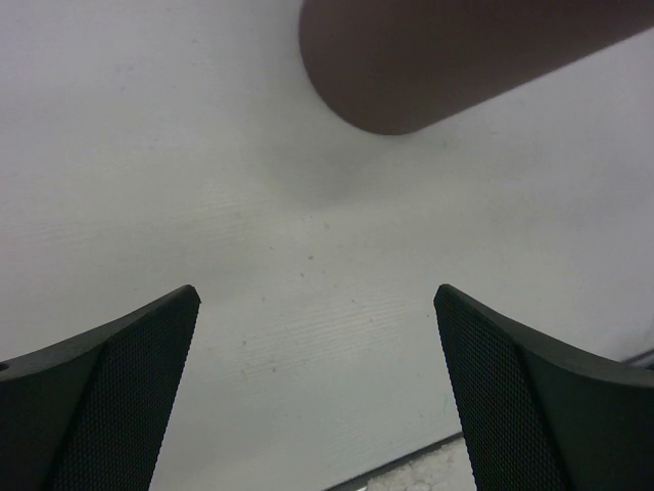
The z-distance from the camera to the bin at x=429, y=61 is 8.9 in.
The segment joining the bin at x=429, y=61 and the point at x=5, y=190 has a length of 10.9 in.
The distance between the camera and the point at x=243, y=88 comes out to 12.2 in.
Of the point at x=5, y=190 and the point at x=542, y=267, the one in front from the camera's view is the point at x=5, y=190.
